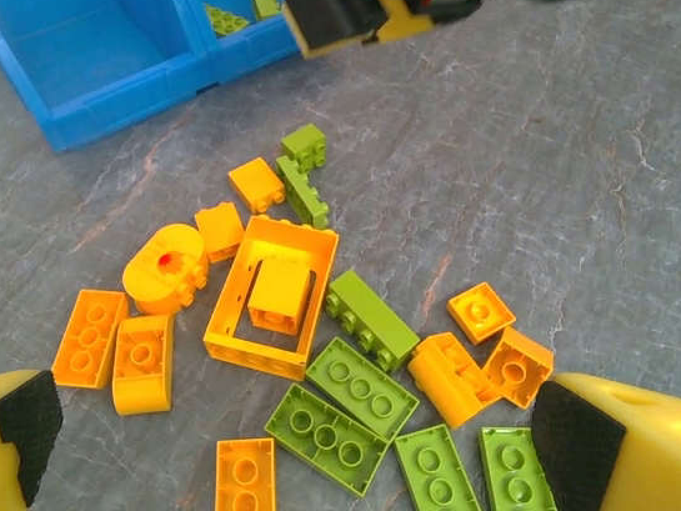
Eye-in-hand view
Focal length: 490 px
Operator: Starting from the middle of the photo, should the arm slide right or left to touch the orange brick seen at x=519, y=366? Format: JSON
Robot: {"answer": "right"}
Operator: If the camera image is displayed rotated a half-turn, which side, right or left, would the orange brick seen at x=519, y=366 be on relative to the green brick seen at x=309, y=426? Format: JSON
Robot: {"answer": "left"}
